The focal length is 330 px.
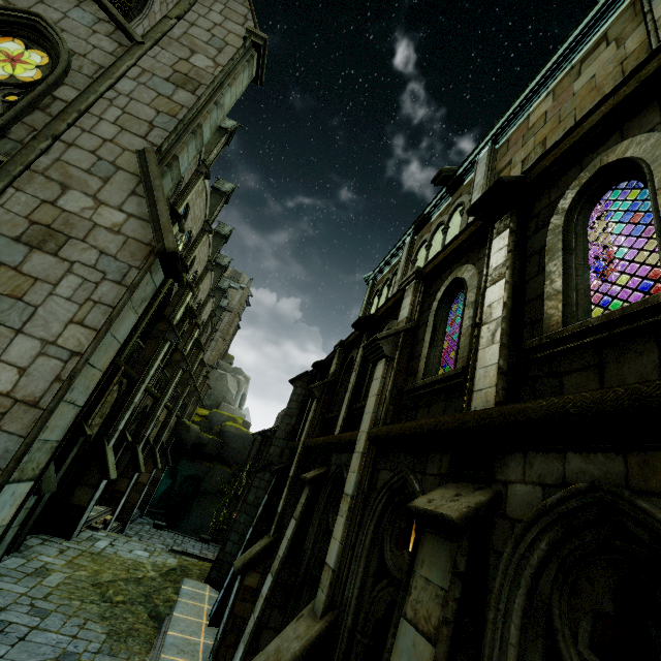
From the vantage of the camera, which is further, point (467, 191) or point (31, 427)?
point (467, 191)

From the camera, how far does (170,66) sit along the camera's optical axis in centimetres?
735

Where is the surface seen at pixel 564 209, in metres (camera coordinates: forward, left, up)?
(3.86, -2.73, 1.42)

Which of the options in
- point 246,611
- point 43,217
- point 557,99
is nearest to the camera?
point 43,217

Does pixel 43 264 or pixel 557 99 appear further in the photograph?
pixel 557 99

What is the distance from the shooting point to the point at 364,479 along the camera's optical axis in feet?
17.3

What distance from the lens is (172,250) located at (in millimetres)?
5703

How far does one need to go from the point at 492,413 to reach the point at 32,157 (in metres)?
8.03

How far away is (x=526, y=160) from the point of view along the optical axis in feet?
24.4

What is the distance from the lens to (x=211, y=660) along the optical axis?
7.90m

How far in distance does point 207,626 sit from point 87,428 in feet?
25.8

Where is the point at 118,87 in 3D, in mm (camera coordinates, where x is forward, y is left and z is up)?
(6762, 4342, 4976)

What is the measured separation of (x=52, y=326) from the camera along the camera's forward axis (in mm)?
4977

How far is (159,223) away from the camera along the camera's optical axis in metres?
5.85

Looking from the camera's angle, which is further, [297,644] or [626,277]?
[626,277]

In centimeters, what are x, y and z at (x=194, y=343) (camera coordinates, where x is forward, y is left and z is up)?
(2603, 1070, -102)

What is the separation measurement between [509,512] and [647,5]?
8.20 metres

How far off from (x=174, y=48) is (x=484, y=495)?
34.2 feet

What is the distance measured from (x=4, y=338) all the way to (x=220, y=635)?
8124mm

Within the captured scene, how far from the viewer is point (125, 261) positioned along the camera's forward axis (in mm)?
5621

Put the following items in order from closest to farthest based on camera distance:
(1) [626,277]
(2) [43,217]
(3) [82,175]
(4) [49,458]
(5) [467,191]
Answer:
(4) [49,458], (2) [43,217], (3) [82,175], (1) [626,277], (5) [467,191]

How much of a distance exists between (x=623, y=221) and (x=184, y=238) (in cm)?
2478

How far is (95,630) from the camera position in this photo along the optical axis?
8.32m
